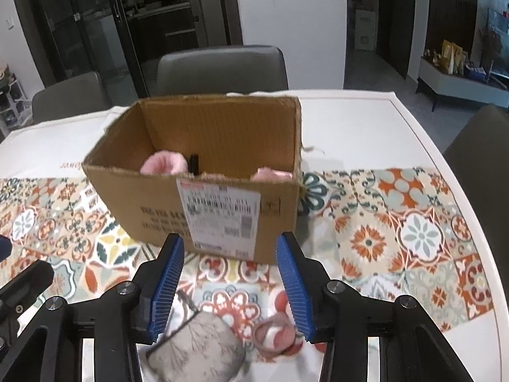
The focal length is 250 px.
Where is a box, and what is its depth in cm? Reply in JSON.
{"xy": [233, 216], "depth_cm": 23.3}
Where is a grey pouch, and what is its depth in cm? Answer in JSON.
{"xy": [199, 357], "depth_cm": 21.0}
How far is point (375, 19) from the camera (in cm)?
248.2
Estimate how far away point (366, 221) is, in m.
0.32
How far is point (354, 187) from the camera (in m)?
0.36
